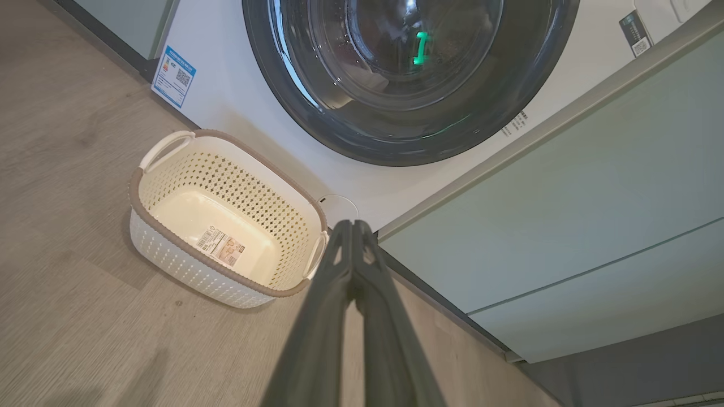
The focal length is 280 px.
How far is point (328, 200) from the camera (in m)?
0.697
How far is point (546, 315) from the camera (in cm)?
83.3
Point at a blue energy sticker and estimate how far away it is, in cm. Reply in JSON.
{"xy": [177, 72], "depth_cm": 56.7}
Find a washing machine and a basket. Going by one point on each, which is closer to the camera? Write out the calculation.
Washing machine: pixel (375, 91), depth ≈ 51.6 cm
Basket: pixel (229, 225), depth ≈ 58.2 cm
Compare the depths: 51.6 < 58.2
Answer: washing machine
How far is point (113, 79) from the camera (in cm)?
59.9
